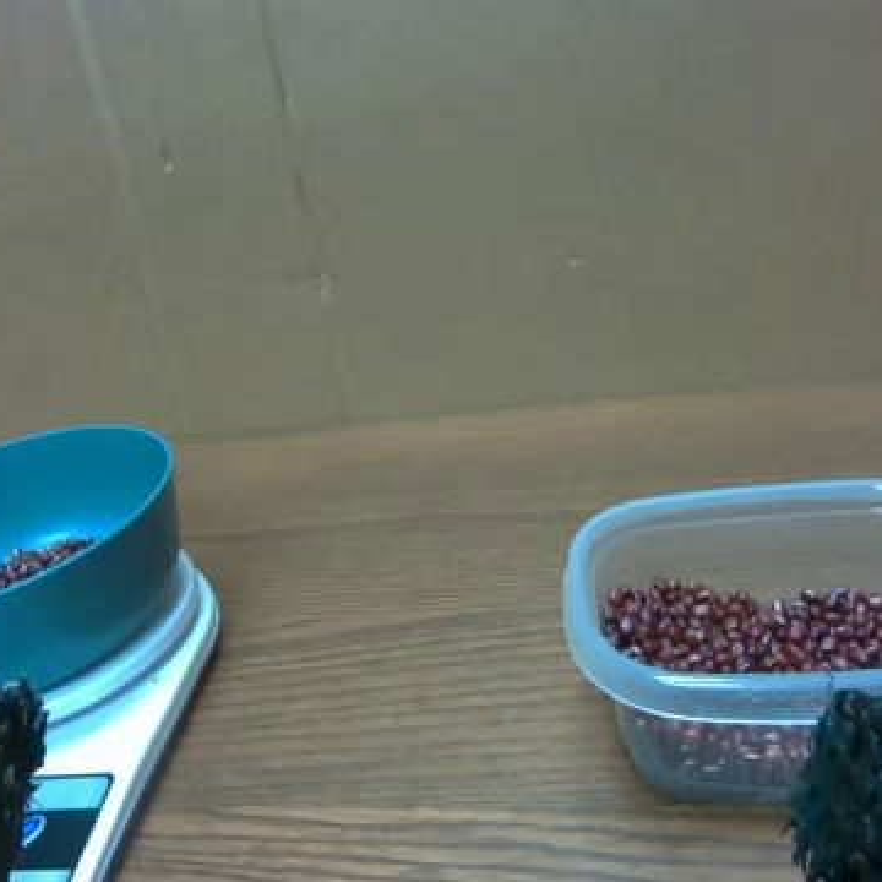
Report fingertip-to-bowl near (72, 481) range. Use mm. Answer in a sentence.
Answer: The bowl near (72, 481) sits 405 mm from the gripper's fingertips.
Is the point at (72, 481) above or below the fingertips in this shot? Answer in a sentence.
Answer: The point at (72, 481) appears above the fingertips in the shot.
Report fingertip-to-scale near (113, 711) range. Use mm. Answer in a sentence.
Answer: The scale sits 304 mm from the gripper's fingertips.
